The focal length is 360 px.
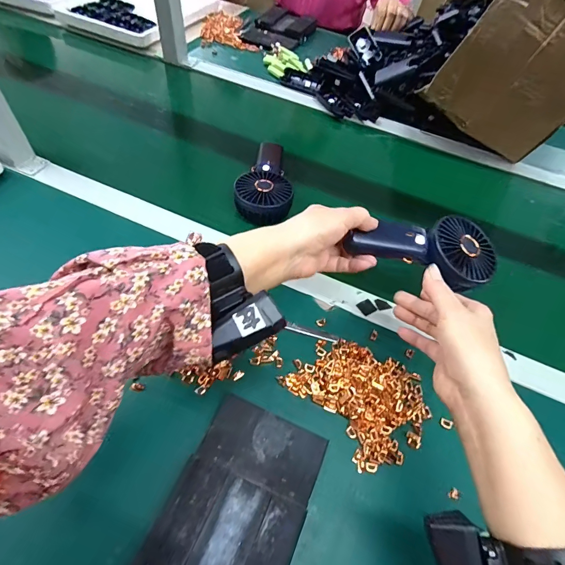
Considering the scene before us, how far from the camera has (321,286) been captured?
48.1cm

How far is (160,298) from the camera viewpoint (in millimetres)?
252

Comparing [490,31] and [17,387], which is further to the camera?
[490,31]

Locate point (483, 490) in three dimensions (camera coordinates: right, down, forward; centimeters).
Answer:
(14.4, 14.9, 25.6)

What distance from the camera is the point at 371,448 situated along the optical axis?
1.198 feet

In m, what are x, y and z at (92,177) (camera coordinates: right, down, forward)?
(-0.360, -0.199, 0.675)

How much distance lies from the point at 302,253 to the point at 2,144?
0.550 m

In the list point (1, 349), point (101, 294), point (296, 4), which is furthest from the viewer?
point (296, 4)

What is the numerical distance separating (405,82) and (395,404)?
684mm

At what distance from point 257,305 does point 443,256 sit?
22.7cm

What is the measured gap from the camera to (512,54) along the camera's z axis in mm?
599

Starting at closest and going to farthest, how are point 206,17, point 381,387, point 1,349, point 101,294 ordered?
point 1,349 < point 101,294 < point 381,387 < point 206,17

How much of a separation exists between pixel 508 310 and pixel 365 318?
5.279 ft

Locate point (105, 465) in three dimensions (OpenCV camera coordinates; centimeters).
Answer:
(-20.1, 20.8, 40.6)

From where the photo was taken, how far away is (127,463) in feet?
1.358

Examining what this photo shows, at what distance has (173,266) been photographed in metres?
0.261

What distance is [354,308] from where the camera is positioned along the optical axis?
1.527ft

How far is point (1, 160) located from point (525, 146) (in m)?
0.919

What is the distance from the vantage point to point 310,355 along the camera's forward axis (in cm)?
41.8

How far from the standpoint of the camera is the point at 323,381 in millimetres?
398

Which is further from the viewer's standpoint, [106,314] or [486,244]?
[486,244]

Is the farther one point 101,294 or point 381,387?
point 381,387

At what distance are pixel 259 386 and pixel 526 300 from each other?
169.5 cm
